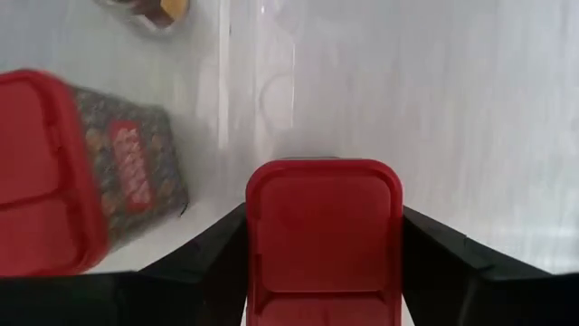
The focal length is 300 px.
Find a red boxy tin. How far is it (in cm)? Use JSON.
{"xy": [324, 203], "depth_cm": 8.4}
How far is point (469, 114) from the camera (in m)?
0.169
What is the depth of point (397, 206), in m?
0.085
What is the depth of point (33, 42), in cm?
17.0
